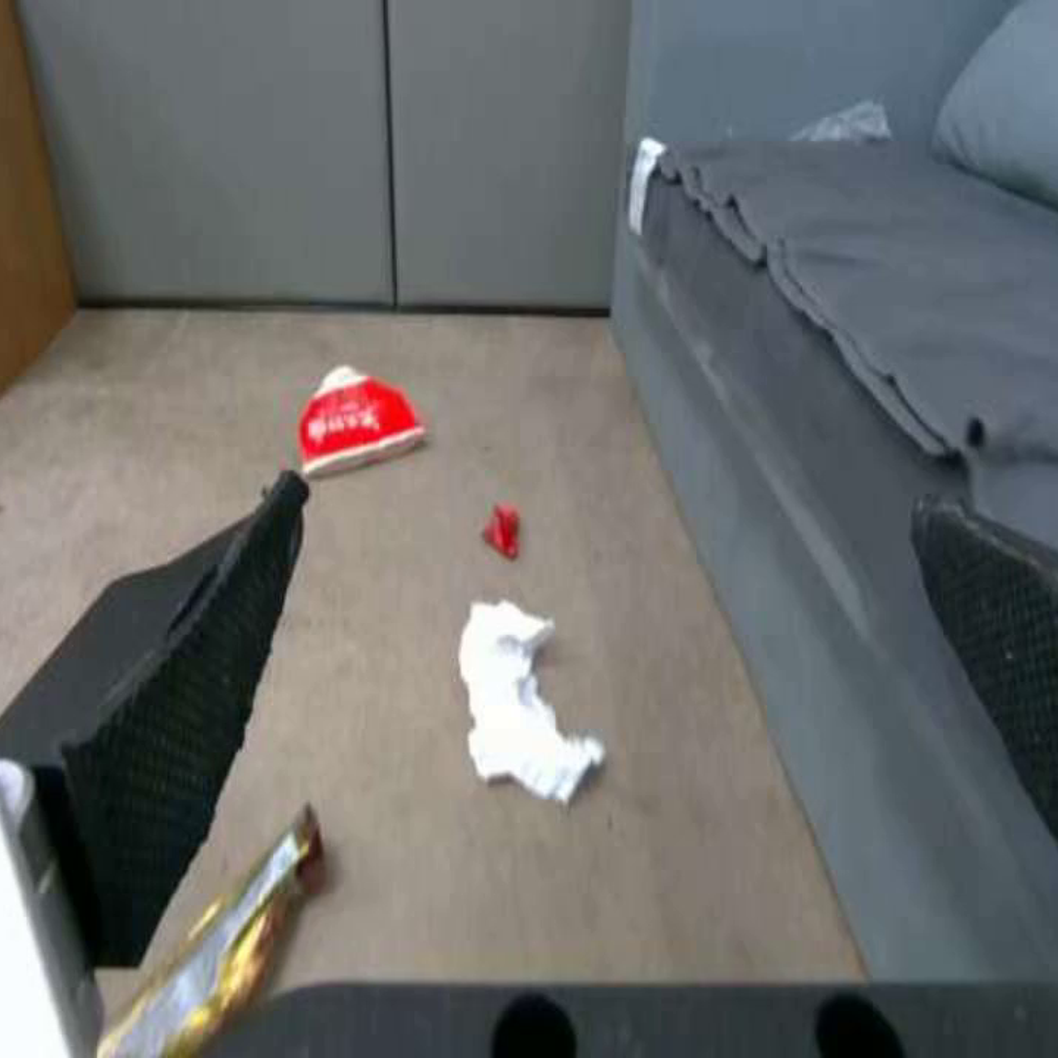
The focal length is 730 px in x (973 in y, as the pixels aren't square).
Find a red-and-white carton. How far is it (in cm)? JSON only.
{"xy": [357, 423], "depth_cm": 93.2}
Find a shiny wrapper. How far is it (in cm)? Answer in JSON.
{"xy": [237, 938], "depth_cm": 47.0}
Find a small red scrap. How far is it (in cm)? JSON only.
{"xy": [503, 531], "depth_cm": 83.1}
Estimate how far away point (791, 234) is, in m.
0.599
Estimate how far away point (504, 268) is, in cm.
130.4
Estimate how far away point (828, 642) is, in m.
0.529
